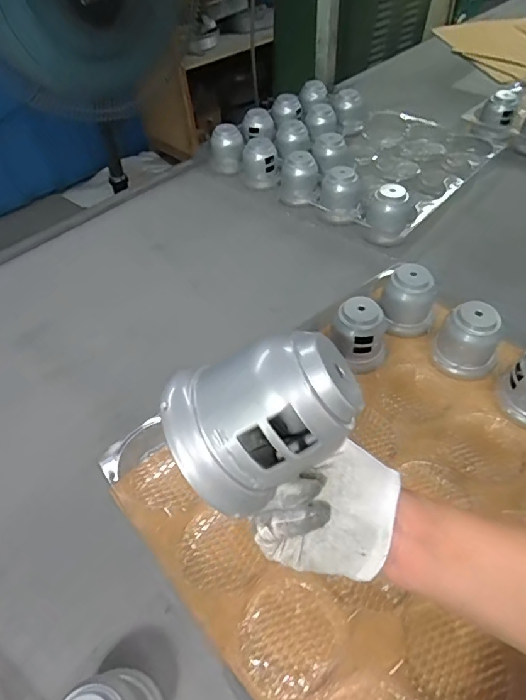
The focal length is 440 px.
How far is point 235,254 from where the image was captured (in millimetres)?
855

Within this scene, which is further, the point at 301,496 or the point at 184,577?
the point at 184,577

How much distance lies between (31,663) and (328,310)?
0.562 m

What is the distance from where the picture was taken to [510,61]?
148.9 cm

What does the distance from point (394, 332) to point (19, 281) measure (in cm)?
69.1

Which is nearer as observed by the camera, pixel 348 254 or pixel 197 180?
pixel 348 254

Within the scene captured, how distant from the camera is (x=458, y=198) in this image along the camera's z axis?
90.4cm

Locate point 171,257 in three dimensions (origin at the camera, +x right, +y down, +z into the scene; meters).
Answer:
(-0.178, -0.181, 0.866)

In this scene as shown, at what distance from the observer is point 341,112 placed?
3.779 feet

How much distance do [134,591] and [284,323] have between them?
1.595 ft

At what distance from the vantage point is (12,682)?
413 mm

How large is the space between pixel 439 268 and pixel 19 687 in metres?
0.815

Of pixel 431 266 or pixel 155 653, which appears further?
pixel 431 266

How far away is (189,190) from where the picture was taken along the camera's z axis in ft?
3.174

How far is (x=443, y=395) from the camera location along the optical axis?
23.94 inches

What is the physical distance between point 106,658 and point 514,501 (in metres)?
0.462

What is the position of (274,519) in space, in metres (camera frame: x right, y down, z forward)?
(0.006, 0.099, 0.258)

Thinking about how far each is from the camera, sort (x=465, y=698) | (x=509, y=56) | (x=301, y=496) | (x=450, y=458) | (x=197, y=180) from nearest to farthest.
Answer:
1. (x=301, y=496)
2. (x=465, y=698)
3. (x=450, y=458)
4. (x=197, y=180)
5. (x=509, y=56)

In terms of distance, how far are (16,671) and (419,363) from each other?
590 millimetres

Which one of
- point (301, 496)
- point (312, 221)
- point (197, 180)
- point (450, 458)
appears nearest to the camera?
point (301, 496)

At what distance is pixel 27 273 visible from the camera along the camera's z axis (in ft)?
2.813

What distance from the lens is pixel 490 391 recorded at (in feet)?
1.942

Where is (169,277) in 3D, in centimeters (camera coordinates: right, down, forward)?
(-17.9, -13.9, 85.1)
